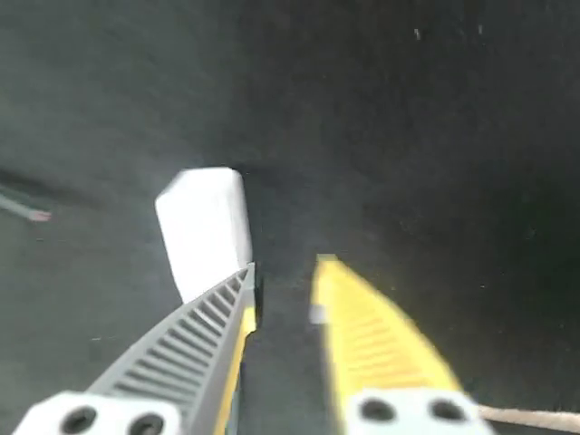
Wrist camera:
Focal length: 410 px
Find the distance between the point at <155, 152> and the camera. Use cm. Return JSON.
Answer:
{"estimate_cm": 20.2}
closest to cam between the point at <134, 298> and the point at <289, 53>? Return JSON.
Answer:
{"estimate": "point at <289, 53>"}
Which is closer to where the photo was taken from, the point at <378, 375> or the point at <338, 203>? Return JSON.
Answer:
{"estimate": "point at <378, 375>"}
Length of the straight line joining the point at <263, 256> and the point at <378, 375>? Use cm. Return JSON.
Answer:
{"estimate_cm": 11.9}
